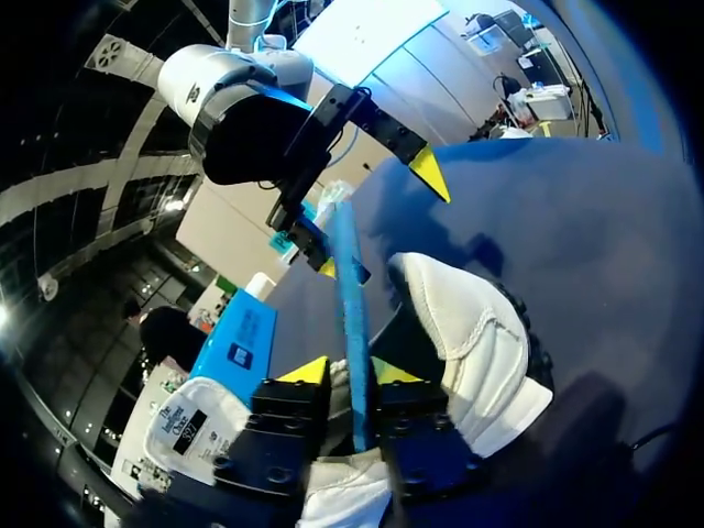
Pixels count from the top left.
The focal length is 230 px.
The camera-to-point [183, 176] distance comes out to four hundred ninety-four centimetres.
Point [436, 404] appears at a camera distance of seven centimetres.
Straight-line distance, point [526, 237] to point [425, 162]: thirteen centimetres.
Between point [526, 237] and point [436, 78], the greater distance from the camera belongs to point [436, 78].
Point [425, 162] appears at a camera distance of thirteen centimetres.
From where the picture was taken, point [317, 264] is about eighteen centimetres away.
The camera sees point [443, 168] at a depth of forty centimetres.
